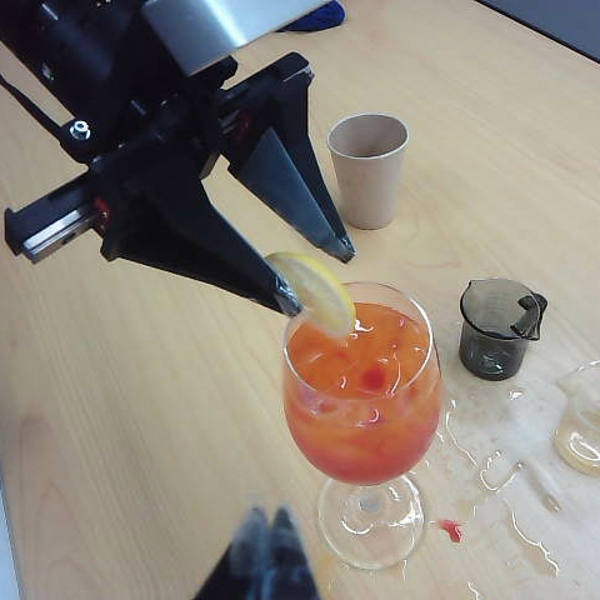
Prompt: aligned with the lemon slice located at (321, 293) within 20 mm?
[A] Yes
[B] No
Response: [B] No

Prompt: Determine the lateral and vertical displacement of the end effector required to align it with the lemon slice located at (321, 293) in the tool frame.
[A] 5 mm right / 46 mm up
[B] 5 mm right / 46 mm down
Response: [B] 5 mm right / 46 mm down

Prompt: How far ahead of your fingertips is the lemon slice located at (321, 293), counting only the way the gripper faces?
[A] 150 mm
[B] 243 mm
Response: [A] 150 mm

